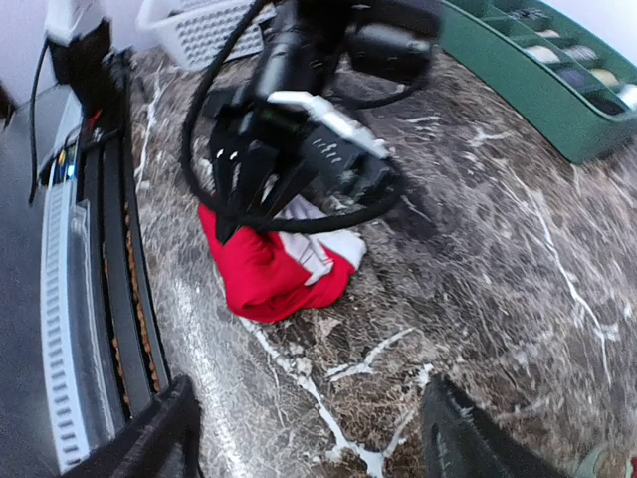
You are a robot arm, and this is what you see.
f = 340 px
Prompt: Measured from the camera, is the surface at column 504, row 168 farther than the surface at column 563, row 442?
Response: yes

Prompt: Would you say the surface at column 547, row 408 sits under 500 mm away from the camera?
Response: yes

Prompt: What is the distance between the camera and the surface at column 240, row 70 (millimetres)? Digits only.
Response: 430

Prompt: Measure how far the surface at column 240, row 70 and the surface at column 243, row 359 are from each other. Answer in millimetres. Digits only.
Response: 381

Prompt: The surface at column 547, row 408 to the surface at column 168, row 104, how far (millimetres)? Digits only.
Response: 524

